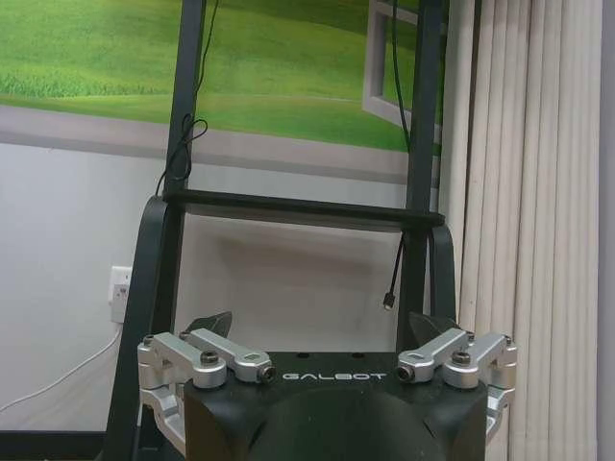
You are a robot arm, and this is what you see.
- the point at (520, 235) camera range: 85 cm
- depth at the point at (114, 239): 86 cm
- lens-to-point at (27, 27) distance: 84 cm
